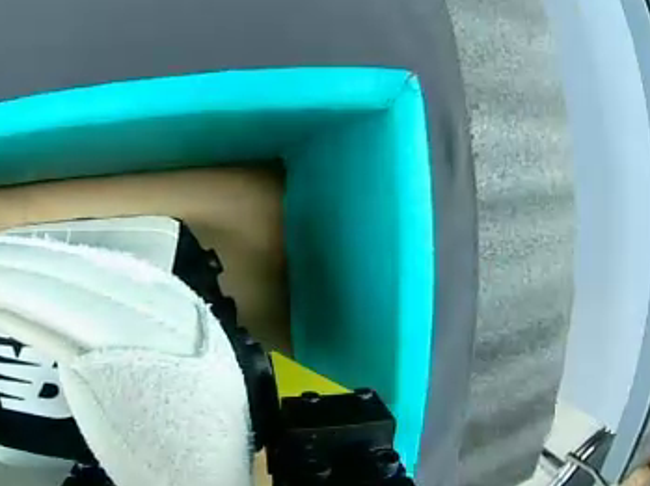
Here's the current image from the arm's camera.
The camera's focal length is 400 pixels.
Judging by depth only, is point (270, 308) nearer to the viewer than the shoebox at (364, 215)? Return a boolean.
false
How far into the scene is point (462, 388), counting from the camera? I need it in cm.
27.1
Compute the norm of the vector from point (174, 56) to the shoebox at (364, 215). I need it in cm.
15.4
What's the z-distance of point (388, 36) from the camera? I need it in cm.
22.2
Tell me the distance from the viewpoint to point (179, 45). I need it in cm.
18.9
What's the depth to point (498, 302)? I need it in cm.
27.1
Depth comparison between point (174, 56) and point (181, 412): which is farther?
point (174, 56)
